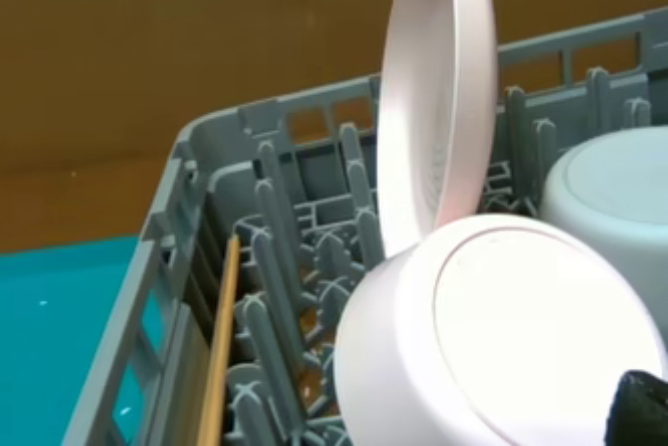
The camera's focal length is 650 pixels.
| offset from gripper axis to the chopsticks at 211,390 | 4.4 centimeters left, 17.2 centimeters down. |
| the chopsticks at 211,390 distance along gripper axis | 18.4 centimeters. |
